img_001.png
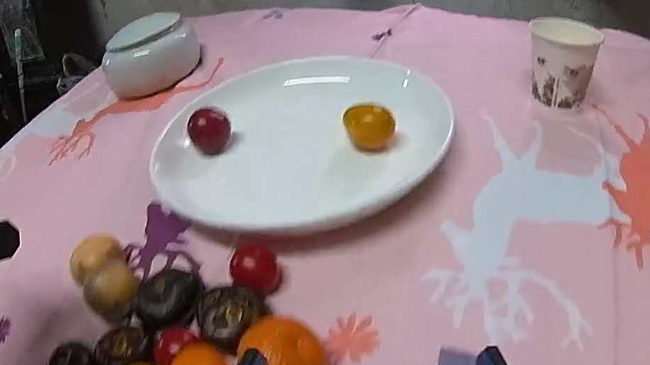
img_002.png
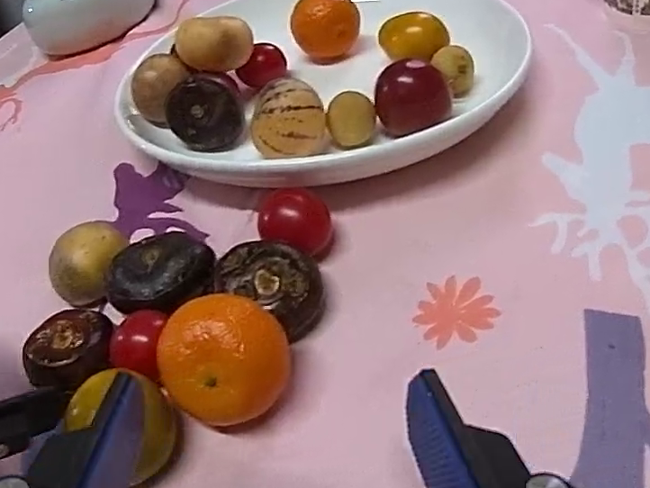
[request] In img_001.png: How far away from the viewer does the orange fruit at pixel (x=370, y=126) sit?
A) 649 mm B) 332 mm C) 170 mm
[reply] B
